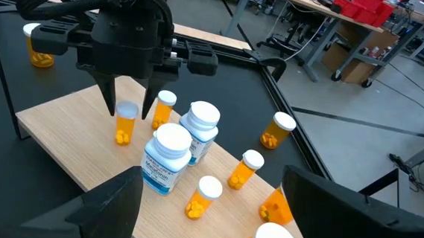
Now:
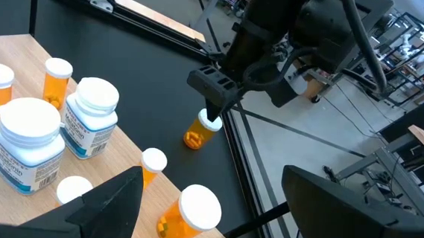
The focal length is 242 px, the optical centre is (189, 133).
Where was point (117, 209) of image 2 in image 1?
on the gripper
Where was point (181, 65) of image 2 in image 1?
[237, 75]
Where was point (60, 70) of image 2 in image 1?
[170, 99]
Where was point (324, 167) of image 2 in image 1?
[389, 155]
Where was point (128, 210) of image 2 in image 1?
on the gripper
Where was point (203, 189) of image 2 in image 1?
hidden
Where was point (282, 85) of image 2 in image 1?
moved
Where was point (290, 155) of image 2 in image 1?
[347, 147]
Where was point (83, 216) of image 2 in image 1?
on the gripper
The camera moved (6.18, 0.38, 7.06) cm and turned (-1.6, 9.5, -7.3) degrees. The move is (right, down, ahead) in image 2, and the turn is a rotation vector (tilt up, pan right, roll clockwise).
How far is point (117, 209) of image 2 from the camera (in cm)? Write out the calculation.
Same point in image 1: it moves with the camera, so can't triangulate
Depth ≈ 7.8 cm
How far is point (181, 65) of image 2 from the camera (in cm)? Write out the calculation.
Same point in image 1: (237, 75)
Lens distortion: small
With the camera's turn undone = (237, 75) rotated by (1.6, -9.5, 7.3) degrees = (204, 73)
Disparity in x = 204 - 181 = 23 px
Pixels from centre = 204 - 189 = 15 px
Depth = (focal length * move right - pixels from centre * move ahead) / disparity = (242 * 6.18 - 15 * 7.06) / 23 = (1495.56 - 105.9) / 23 = 1389.66 / 23 = 60.4 cm
